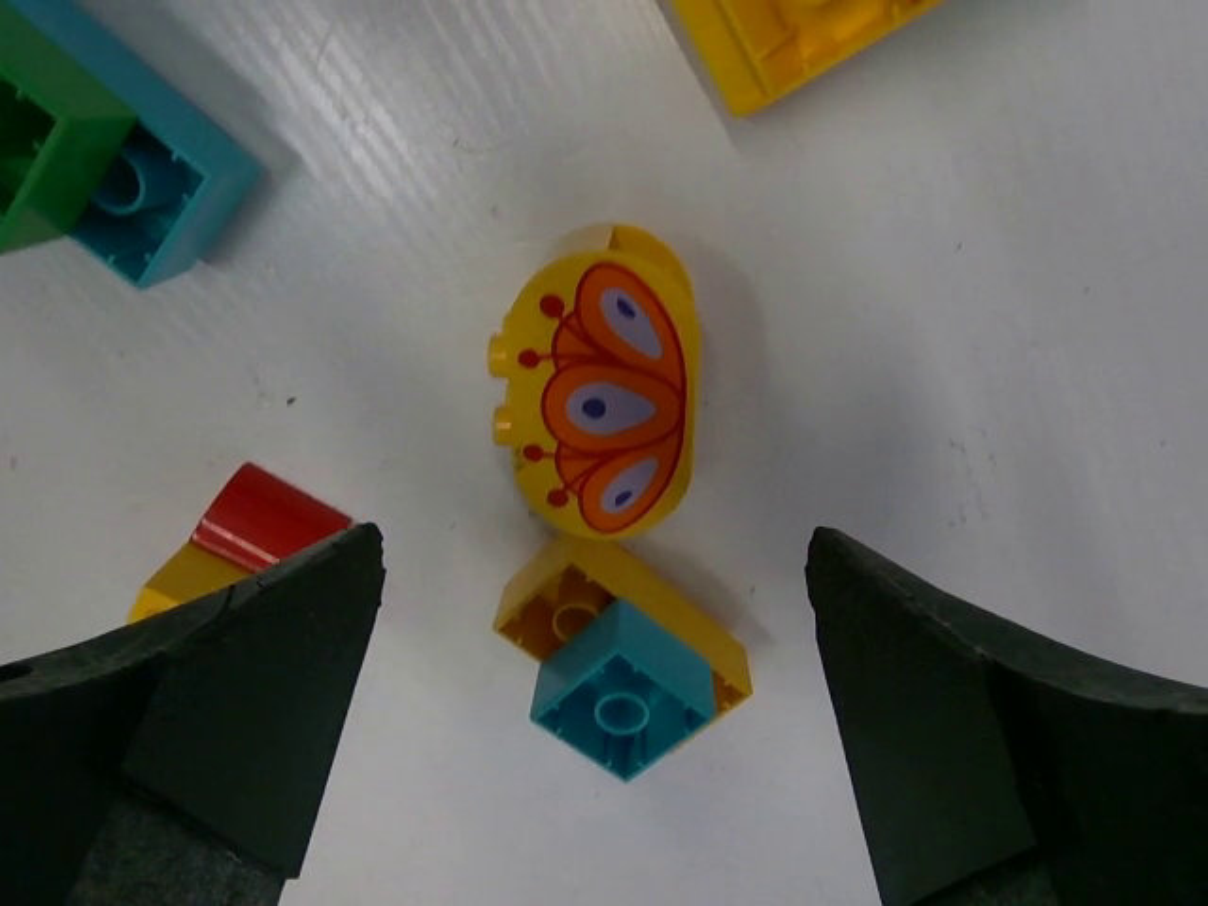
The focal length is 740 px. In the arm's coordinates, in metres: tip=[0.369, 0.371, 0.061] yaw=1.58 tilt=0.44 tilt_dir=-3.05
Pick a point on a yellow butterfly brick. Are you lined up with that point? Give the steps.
Yellow butterfly brick: pixel (604, 389)
Where the gripper would land: (596, 512)
Error right in the image ≈ 0.002 m
Error up in the image ≈ 0.028 m
Image right, in the arm's axes = (cos(yaw), sin(yaw)) = (cos(1.58), sin(1.58)) = (-0.009, 1.000)
Image up, in the arm's axes = (-sin(yaw), cos(yaw)) = (-1.000, -0.009)
Move = error right * image right + error up * image up = 0.002 * (-0.009, 1.000) + 0.028 * (-1.000, -0.009) = (-0.028, 0.002) m
Goal = tip + move = (0.369, 0.371) + (-0.028, 0.002) = (0.341, 0.373) m
Distance to move = sqrt((-0.028)^2 + 0.002^2) = 0.028 m
Lined up (within 0.02 m)? 0.028 >= 0.02, so no
